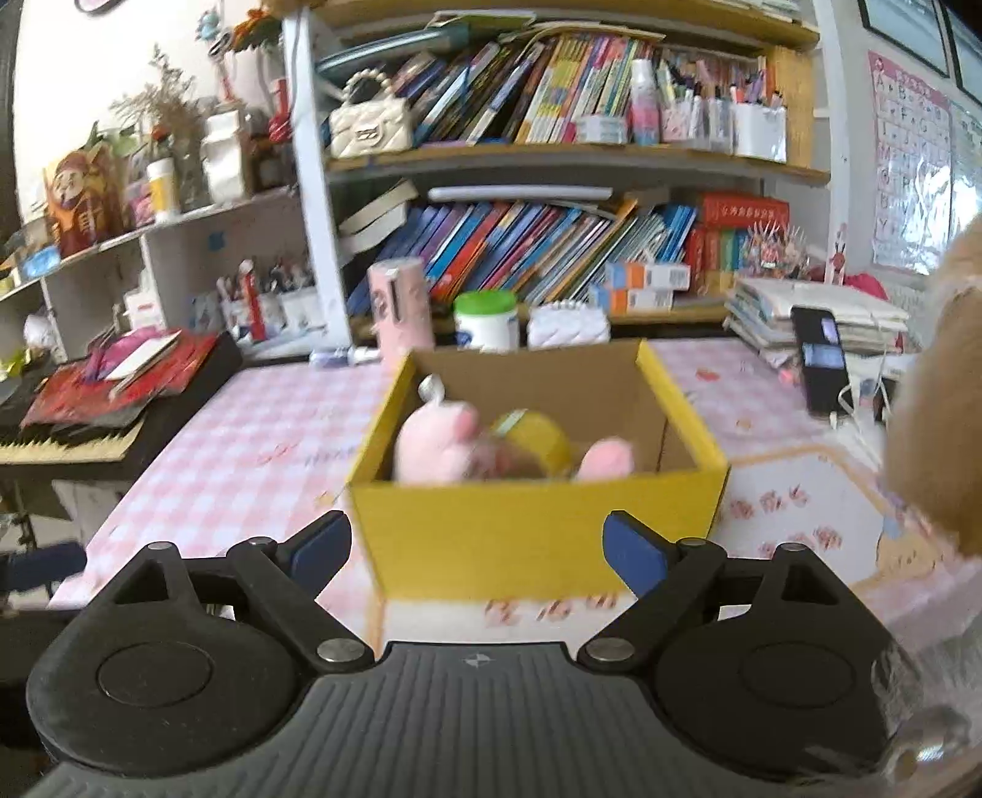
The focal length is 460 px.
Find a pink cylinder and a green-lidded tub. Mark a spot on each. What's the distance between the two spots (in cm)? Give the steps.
Pink cylinder: pixel (399, 306), depth ≈ 63.3 cm
Green-lidded tub: pixel (484, 320), depth ≈ 63.6 cm
Offset in the image plane ≈ 12.1 cm
Depth offset = 63.6 − 63.3 = 0.3 cm
Total distance = √(offset in the image plane² + depth offset²) = √(12.1² + 0.3²) = 12.1 cm
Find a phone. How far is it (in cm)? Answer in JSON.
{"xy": [823, 363], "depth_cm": 48.0}
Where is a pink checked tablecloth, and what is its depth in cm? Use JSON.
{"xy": [233, 454], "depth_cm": 52.5}
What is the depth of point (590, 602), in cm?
31.2
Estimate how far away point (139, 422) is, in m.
0.574
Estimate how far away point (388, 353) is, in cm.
67.9
